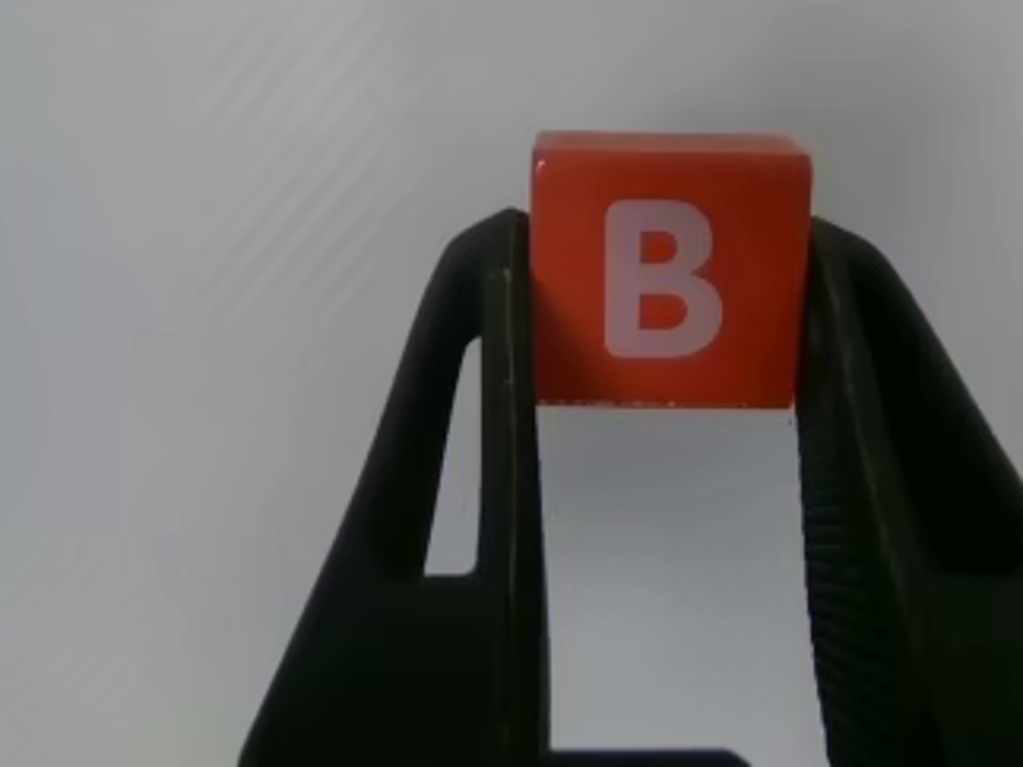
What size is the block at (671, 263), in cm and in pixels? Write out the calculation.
True size ≈ 3.0 cm
Opposite edges: (671, 134), (671, 404)
Apparent size = 404 − 134 = 270 px
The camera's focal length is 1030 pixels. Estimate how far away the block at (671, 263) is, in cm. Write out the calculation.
Depth = focal length × true size / apparent size = 1030 × 3.0 / 270 = 11.4 cm
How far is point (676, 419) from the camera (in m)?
0.21
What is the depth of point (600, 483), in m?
0.22
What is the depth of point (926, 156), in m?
0.20
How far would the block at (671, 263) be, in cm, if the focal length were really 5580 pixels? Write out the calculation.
Depth = focal length × true size / apparent size = 5580 × 3.0 / 270 = 62.0 cm
